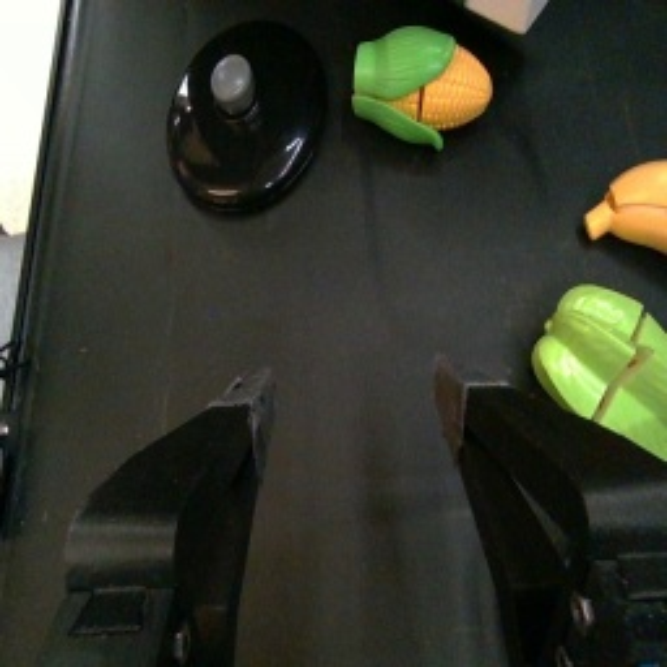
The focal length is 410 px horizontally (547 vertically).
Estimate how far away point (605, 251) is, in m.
0.23
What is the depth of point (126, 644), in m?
0.06
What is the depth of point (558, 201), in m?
0.24
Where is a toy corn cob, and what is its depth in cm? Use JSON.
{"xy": [412, 82], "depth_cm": 22.9}
